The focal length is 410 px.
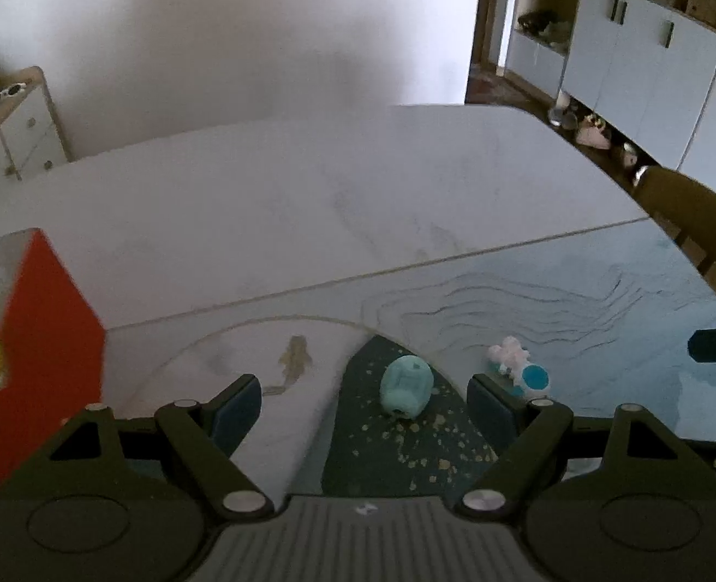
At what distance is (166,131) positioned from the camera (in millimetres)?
1032

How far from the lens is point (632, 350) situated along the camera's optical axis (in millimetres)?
265

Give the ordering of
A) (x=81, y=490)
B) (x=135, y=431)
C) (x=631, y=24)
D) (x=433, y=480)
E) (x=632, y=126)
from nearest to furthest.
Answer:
1. (x=81, y=490)
2. (x=135, y=431)
3. (x=433, y=480)
4. (x=631, y=24)
5. (x=632, y=126)

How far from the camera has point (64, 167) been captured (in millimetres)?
433

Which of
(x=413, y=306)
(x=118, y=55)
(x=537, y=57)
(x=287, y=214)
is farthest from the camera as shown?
(x=537, y=57)

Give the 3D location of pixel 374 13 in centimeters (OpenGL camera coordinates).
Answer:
(4.1, 76.9, -94.8)

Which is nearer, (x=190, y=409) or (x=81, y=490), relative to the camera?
(x=81, y=490)

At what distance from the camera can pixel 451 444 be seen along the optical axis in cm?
22.6

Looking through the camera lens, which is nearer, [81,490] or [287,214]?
[81,490]

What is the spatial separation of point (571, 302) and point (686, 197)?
1.026 feet

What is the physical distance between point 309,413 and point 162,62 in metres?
1.06

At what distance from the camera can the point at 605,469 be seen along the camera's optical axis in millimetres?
60

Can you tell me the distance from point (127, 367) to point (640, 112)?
7.555 feet

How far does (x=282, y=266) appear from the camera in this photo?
0.32m

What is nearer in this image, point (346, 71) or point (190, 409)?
point (190, 409)

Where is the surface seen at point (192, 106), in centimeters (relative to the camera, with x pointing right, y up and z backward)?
(-47.0, 51.8, -100.9)

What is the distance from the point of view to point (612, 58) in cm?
161.6

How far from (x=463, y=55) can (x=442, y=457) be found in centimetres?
125.2

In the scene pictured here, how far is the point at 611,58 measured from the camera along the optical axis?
1.62 meters

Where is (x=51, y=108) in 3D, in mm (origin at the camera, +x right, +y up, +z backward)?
(-860, 501, -815)

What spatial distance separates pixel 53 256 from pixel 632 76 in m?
2.35

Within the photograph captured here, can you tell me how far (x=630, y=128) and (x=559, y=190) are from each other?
1.93m

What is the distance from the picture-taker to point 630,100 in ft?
5.31
